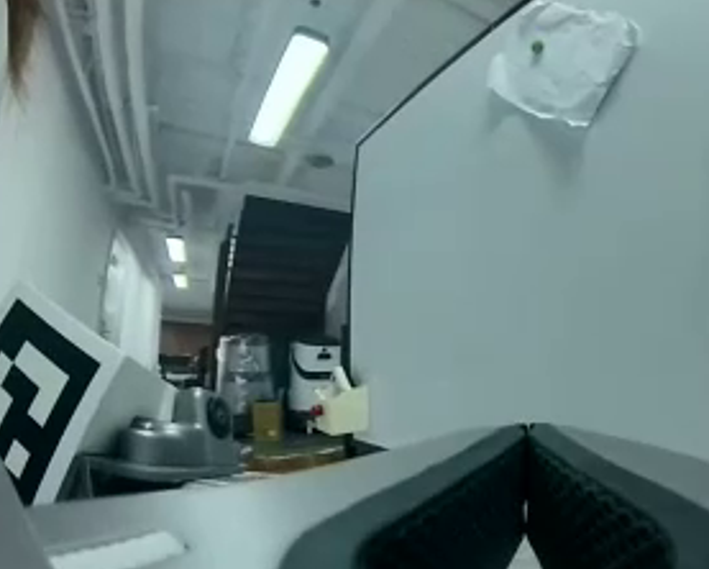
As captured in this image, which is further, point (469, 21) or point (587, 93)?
point (469, 21)

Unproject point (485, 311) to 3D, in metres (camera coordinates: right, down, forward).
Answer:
(0.200, 0.045, 0.593)

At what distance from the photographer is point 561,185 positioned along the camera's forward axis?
46.7 centimetres

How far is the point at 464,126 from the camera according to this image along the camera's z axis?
0.689m

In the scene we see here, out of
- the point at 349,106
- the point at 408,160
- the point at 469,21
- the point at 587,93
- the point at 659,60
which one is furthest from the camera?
the point at 349,106

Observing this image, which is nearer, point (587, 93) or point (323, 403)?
point (587, 93)

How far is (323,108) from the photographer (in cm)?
244.3

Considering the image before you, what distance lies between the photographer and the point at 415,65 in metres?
2.144

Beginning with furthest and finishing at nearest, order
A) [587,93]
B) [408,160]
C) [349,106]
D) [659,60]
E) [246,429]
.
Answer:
[246,429] → [349,106] → [408,160] → [587,93] → [659,60]

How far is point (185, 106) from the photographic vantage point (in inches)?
109.00

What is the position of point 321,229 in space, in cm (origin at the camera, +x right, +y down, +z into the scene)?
(-35.9, -57.3, 429.7)

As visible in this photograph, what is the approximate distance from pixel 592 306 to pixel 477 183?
0.317 meters

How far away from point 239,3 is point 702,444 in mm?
2463

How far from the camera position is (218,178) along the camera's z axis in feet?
11.320

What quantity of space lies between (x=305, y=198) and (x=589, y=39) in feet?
11.434

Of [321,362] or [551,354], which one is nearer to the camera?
[551,354]

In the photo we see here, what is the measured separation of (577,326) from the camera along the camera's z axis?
433 mm

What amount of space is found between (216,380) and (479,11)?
160.87 inches

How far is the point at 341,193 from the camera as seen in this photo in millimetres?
3764

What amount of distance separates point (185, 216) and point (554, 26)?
14.131ft

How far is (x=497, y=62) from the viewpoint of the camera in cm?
59.8

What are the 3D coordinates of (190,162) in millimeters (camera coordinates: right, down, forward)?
(-1442, -982, 3425)

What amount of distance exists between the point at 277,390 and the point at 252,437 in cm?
58.7
